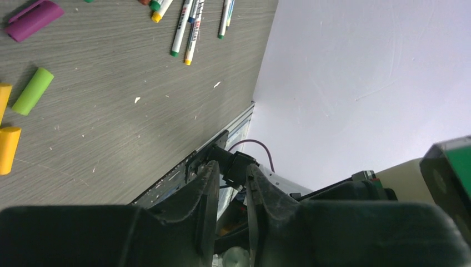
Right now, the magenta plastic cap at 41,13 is 184 mm from the gripper tips.
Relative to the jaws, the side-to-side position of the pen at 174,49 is 85 mm to the left.
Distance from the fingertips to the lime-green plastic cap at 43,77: 178 mm.
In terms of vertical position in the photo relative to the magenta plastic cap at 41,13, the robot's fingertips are further down.
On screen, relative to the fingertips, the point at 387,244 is lower.
